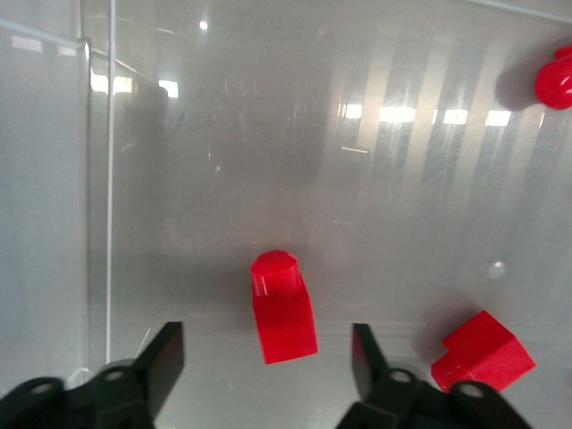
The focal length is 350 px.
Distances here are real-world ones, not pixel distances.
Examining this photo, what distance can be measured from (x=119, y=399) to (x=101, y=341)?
0.139 metres

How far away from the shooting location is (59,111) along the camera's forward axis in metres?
0.177

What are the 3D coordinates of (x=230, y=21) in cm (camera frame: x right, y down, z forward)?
(-2.9, -9.8, 17.2)

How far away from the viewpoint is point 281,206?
20.2 centimetres

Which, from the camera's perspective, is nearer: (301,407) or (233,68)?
(233,68)

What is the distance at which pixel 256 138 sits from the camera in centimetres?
18.9

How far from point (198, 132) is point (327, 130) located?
7.0cm

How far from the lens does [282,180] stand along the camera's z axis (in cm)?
19.8

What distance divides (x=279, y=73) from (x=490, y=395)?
16.4cm

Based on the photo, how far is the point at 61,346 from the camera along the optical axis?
0.702 ft

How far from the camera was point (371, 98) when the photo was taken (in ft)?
0.622

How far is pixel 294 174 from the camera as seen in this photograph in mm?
198

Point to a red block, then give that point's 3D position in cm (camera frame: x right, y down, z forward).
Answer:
(282, 308), at (-0.3, 4.8, 18.4)

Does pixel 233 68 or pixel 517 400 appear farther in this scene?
pixel 517 400

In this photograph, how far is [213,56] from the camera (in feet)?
0.576

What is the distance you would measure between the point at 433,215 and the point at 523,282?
88mm

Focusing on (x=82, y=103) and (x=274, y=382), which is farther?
(x=274, y=382)

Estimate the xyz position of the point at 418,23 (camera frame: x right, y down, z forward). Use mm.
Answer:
(68, -102, 181)
